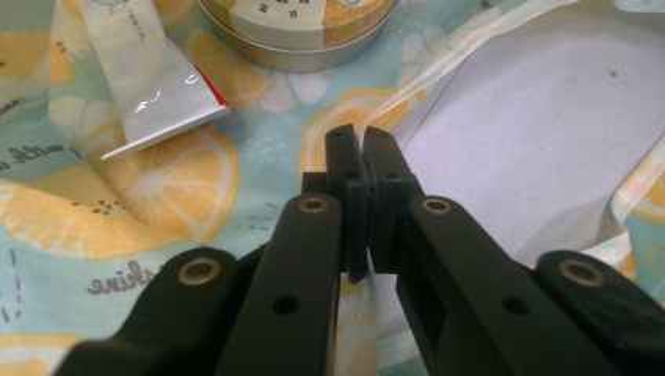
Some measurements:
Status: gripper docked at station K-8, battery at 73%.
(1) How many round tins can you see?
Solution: There is one round tin, partly cut off at the top edge.
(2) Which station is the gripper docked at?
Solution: The gripper is docked at station K-8.
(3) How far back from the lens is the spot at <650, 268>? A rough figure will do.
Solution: Approximately 11 centimeters.
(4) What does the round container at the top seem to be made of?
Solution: Metal, probably tin.
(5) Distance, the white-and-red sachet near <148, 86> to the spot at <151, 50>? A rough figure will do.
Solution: Approximately 1 centimeter.
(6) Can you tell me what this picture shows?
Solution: A black gripper with its jaws closed together is held over a light teal cloth printed with lemon slices, with a round tin, a white tube or packet and a pale, fabric-edged area around it.
